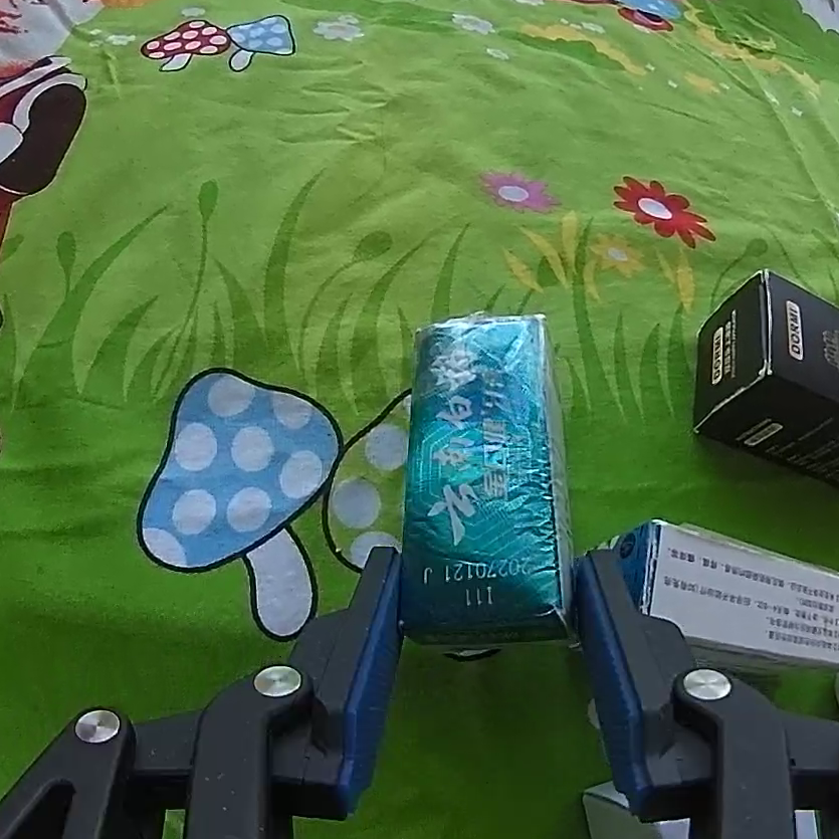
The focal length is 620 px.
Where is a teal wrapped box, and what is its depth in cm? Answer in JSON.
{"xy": [483, 481], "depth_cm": 10.9}
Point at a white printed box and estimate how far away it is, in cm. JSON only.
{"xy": [749, 596], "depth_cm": 12.5}
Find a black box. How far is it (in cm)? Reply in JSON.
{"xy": [821, 386], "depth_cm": 15.3}
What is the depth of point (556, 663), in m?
0.140
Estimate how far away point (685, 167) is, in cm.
24.2
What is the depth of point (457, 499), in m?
0.108
